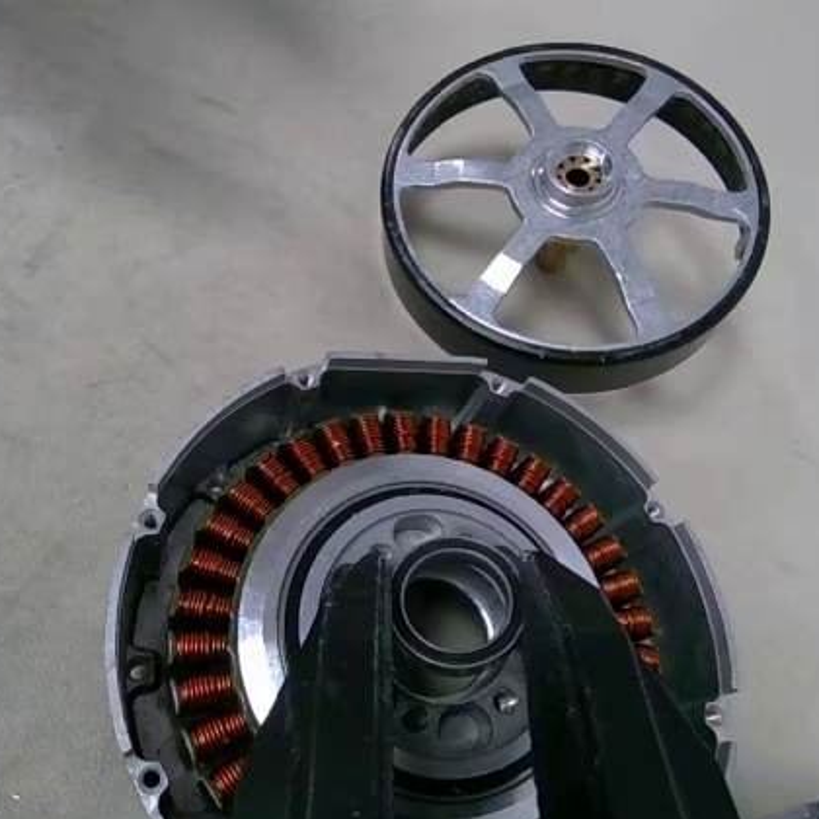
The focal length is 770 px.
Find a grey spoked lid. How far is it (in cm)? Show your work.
Location: (576, 184)
Endpoints: (384, 167), (758, 261)
Size in the image = √((758 − 384)² + (261 − 167)²) = 386 px
True size ≈ 7.7 cm
Depth = focal length × true size ÷ size in the image = 770 × 7.7 ÷ 386 = 15.4 cm
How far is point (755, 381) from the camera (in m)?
0.17
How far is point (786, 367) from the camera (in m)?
0.17
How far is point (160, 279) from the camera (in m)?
0.15
